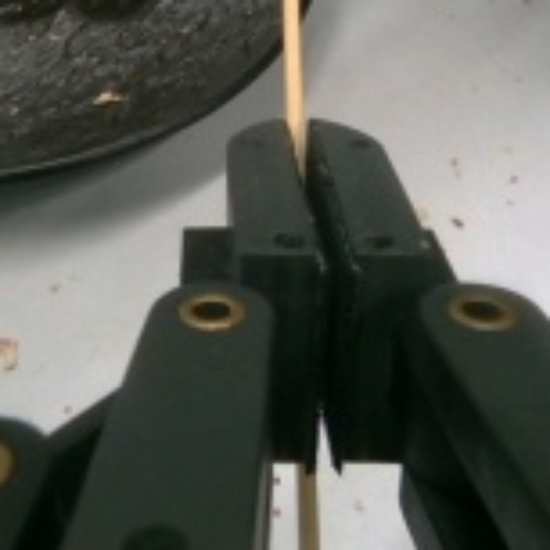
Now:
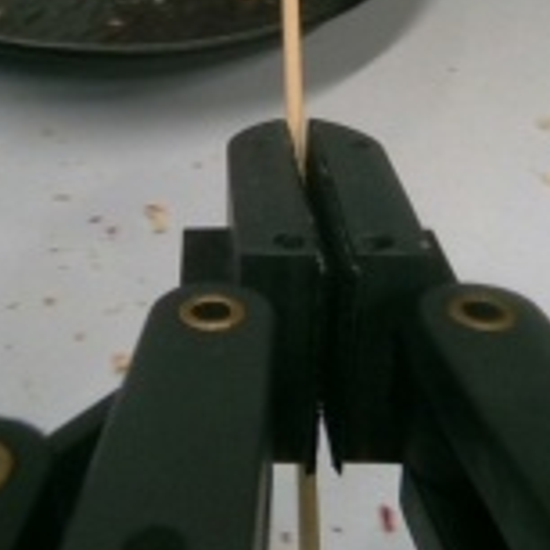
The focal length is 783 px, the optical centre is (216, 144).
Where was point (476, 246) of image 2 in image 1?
hidden
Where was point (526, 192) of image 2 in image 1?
hidden
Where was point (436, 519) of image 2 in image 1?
on the gripper
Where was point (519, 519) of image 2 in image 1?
on the gripper
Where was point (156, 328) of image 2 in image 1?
on the gripper
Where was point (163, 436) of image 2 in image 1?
on the gripper
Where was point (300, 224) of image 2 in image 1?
on the gripper
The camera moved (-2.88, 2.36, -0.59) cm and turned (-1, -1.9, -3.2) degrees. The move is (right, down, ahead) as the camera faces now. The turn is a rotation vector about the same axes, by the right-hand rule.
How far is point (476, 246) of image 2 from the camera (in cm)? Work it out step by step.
In image 1: hidden, so can't triangulate
Depth by eye ~ 18.2 cm
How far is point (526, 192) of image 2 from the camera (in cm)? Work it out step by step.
In image 1: hidden, so can't triangulate
Depth by eye ~ 19.3 cm
